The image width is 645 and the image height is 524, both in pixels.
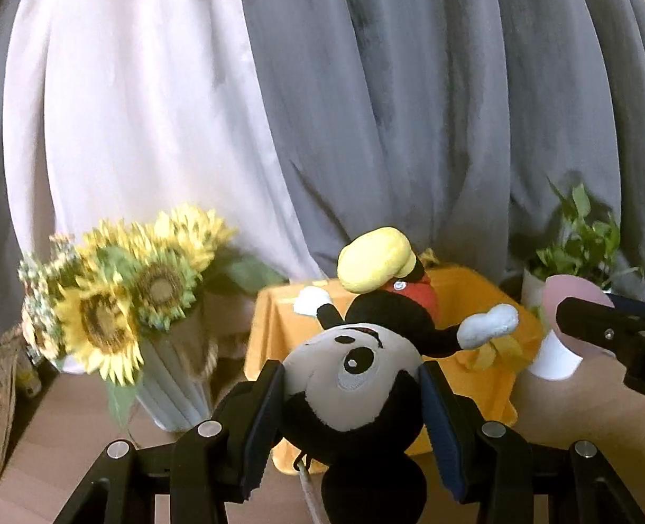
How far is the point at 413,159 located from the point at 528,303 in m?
0.252

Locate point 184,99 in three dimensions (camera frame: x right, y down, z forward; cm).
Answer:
(-18.0, -21.1, 35.5)

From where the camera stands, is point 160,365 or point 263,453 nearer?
point 263,453

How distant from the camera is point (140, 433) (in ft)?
1.139

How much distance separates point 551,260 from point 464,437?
336 millimetres

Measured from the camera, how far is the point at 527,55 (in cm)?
34.5

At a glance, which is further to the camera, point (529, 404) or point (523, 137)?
point (523, 137)

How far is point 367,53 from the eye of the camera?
1.181ft

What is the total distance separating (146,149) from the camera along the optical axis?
389 mm

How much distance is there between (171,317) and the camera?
25.1 cm

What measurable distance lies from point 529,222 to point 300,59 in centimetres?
43.6

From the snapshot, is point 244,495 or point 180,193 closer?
point 244,495

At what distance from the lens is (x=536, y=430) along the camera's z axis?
0.293 metres

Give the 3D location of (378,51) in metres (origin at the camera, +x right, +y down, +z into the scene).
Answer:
(0.065, -0.273, 0.351)

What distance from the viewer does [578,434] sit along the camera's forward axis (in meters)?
0.264

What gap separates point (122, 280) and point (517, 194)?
55.7 cm

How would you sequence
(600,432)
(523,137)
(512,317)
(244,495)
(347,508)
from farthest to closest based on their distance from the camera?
(523,137), (600,432), (512,317), (347,508), (244,495)

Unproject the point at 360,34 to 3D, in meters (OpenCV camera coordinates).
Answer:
(0.043, -0.302, 0.351)

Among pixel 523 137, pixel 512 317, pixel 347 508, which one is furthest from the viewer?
pixel 523 137

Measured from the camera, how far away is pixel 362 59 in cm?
36.7

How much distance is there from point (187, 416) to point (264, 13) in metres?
0.552

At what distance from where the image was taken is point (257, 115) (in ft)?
1.454

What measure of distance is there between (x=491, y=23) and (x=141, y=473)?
50.2 cm
